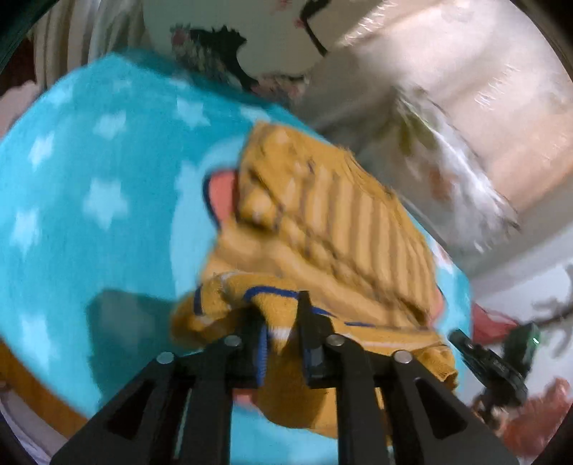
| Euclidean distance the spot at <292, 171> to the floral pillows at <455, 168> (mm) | 336 |
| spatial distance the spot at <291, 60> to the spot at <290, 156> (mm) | 153 |
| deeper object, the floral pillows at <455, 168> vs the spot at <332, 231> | floral pillows at <455, 168> |
